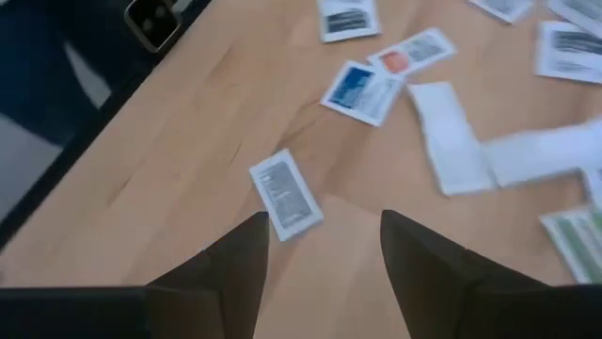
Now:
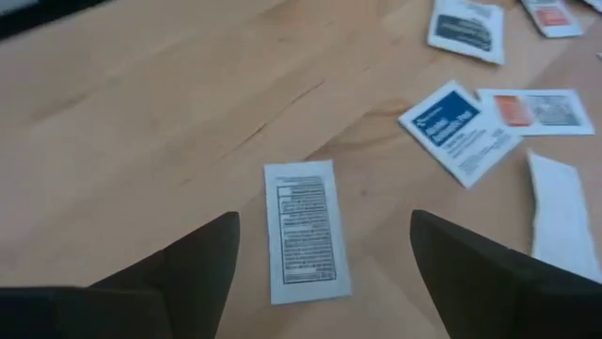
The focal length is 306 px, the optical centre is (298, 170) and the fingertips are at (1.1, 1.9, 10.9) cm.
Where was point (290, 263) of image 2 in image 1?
[283, 216]
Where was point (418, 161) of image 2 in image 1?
[340, 124]
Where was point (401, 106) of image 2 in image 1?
[319, 94]
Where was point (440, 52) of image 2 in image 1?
[334, 44]
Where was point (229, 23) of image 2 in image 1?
[192, 90]
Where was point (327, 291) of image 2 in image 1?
[309, 221]
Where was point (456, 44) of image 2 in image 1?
[343, 33]
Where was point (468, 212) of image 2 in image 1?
[381, 141]
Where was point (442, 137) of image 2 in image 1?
[351, 101]
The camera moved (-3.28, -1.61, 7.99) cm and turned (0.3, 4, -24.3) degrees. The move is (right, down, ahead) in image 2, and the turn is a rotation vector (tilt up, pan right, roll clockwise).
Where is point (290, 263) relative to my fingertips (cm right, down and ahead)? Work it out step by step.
Match in image 1: (283, 216)
Lens distortion: small
Without the rotation = (283, 216) rotated by (-0.3, -4, 24.3) degrees = (244, 203)
Parallax in y = 203 - 263 = -60 px
Pixels from centre = 203 - 170 = 33 px
Depth = (focal length * move down - pixels from centre * move ahead) / parallax = (306 * (-1.61) - 33 * 7.99) / (-60) = (-492.66 - 263.67) / (-60) = -756.33 / (-60) = 12.6 cm
Right of the camera = (x - centre x) * depth / focal length = (290 - 298) * 12.6 / 306 = -0.3 cm
Down from the camera = (y - centre y) * depth / focal length = (263 - 170) * 12.6 / 306 = 3.8 cm
From the fingertips = (right, down, depth) - fingertips = (-0.3, 3.8, 12.6) - (1.1, 1.9, 10.9) = (-1.4, 1.9, 1.7) cm
Would the fingertips close on that exact spot? no
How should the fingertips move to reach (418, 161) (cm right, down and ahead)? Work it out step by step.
Match in image 1: (340, 124)
Lens distortion: small
Without the rotation = (340, 124) rotated by (-0.3, -4, 24.3) degrees = (334, 143)
Parallax in x = 334 - 418 = -84 px
Pixels from centre = 334 - 298 = 36 px
Depth = (focal length * move right - pixels from centre * move ahead) / parallax = (306 * (-3.28) - 36 * 7.99) / (-84) = (-1003.68 - 287.64) / (-84) = -1291.32 / (-84) = 15.4 cm
Right of the camera = (x - centre x) * depth / focal length = (418 - 298) * 15.4 / 306 = 6.0 cm
Down from the camera = (y - centre y) * depth / focal length = (161 - 170) * 15.4 / 306 = -0.5 cm
From the fingertips = (right, down, depth) - fingertips = (6.0, -0.5, 15.4) - (1.1, 1.9, 10.9) = (4.9, -2.4, 4.5) cm
Would the fingertips close on that exact spot? no
